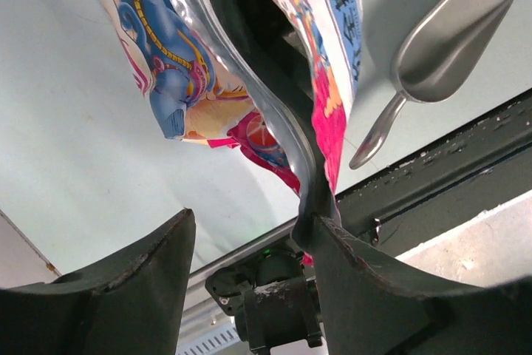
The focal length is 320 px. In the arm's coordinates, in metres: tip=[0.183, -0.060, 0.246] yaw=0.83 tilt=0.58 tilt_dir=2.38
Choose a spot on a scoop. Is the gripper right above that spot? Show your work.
Scoop: at (444, 44)
Where the gripper would land: (248, 132)
Offset right in the picture ≈ 0.217 m
Offset up in the picture ≈ 0.098 m
Picture right, in the arm's axes = (cos(yaw), sin(yaw)) = (cos(0.83), sin(0.83)) = (0.675, 0.738)
Picture up, in the arm's axes = (-sin(yaw), cos(yaw)) = (-0.738, 0.675)
Move = offset right × picture right + offset up × picture up = 0.217 × (0.675, 0.738) + 0.098 × (-0.738, 0.675) = (0.074, 0.226) m
Target = tip + move = (0.183, -0.060) + (0.074, 0.226) = (0.257, 0.166) m
Distance to move = √(0.074² + 0.226²) = 0.238 m
Lined up (within 0.02 m)? 0.238 ≥ 0.02, so no
